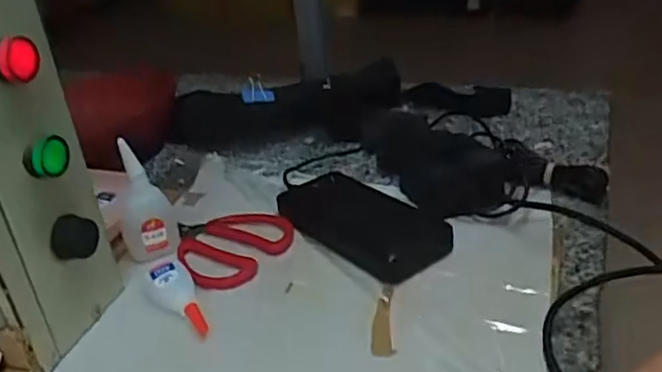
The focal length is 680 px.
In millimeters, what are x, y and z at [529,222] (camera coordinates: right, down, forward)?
(175, 32, 603)

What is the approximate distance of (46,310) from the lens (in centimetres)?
47.7

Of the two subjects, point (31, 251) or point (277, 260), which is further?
point (277, 260)

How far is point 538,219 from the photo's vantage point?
597 mm

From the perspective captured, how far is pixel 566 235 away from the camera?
574mm

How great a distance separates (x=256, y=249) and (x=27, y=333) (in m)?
0.193

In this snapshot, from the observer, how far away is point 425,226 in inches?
22.15

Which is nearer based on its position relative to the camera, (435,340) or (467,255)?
(435,340)

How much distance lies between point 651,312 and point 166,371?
0.382 m

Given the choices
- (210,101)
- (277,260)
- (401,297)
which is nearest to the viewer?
(401,297)

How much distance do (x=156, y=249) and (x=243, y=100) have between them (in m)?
0.318

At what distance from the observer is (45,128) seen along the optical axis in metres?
0.465

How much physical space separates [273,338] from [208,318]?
58mm

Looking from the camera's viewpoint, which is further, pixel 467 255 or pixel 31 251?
pixel 467 255

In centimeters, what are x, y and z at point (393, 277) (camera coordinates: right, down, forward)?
(4.8, 7.0, 52.5)

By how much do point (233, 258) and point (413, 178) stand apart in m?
0.184

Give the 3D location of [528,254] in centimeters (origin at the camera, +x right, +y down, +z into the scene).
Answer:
(15.9, 5.5, 55.1)

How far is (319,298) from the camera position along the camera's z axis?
1.716 ft

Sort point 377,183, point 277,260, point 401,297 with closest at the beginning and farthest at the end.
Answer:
point 401,297 < point 277,260 < point 377,183

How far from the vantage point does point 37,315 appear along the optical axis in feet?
1.533

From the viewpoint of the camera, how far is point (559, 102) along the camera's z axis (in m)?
0.826

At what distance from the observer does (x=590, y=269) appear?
0.536 m

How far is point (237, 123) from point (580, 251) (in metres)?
0.441
